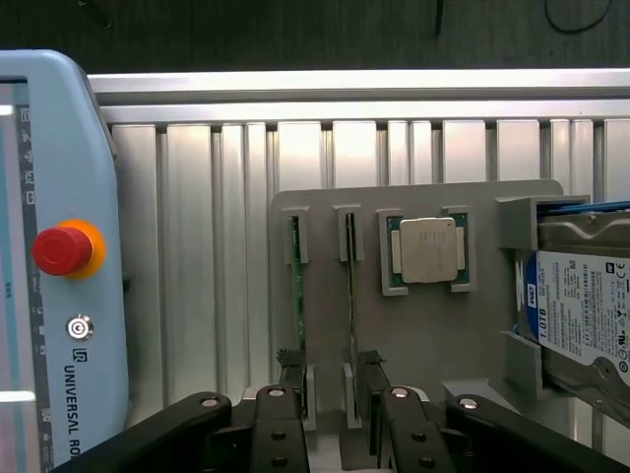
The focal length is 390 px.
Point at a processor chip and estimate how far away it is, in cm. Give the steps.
Pixel: (427, 238)
Opposite edges: (428, 218), (430, 282)
Apparent size = √((430 − 428)² + (282 − 218)²) = 64 px
Actual size ≈ 4.3 cm
Distance from the camera = focal length × actual size ÷ apparent size = 390 × 4.3 ÷ 64 = 26.2 cm
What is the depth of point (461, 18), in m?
1.133
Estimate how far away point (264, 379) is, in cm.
27.7
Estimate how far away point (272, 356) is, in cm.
27.8
